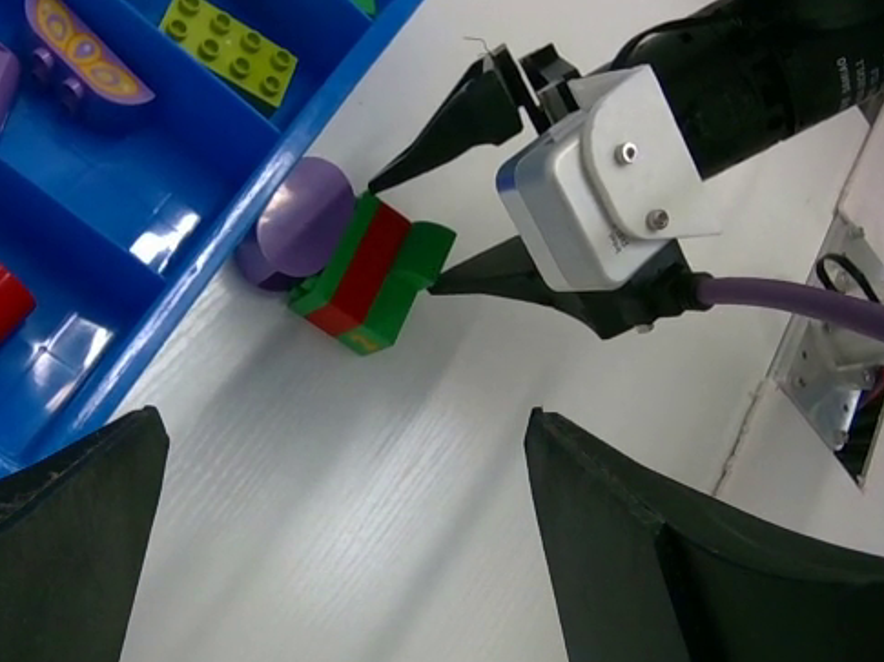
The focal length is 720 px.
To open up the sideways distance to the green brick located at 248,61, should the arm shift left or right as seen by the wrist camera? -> Right
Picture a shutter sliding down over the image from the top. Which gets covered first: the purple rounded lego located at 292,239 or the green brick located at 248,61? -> The green brick
